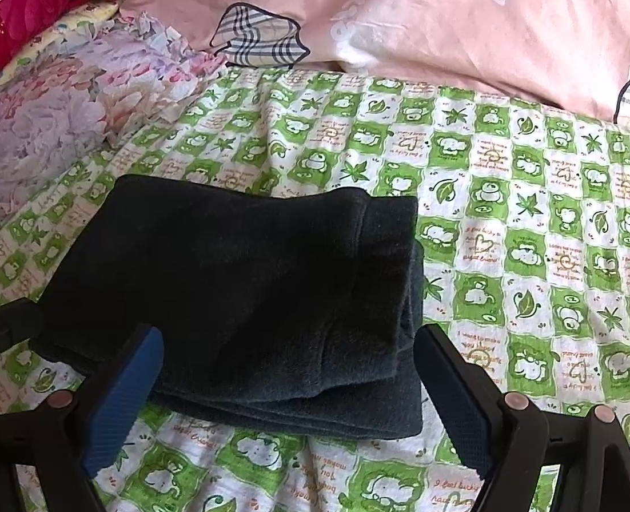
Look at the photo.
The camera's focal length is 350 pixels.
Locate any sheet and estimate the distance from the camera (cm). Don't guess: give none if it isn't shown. (577, 312), 21.1 centimeters
